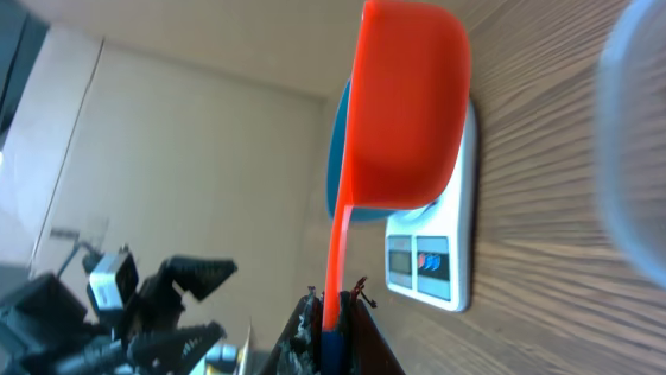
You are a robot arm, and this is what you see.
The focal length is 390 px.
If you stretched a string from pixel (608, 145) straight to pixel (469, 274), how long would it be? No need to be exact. Roughly 21 cm.
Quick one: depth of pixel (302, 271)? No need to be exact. About 107 cm from the camera.
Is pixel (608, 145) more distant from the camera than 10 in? no
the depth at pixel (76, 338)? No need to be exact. 41 cm or so.
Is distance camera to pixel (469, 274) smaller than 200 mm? no
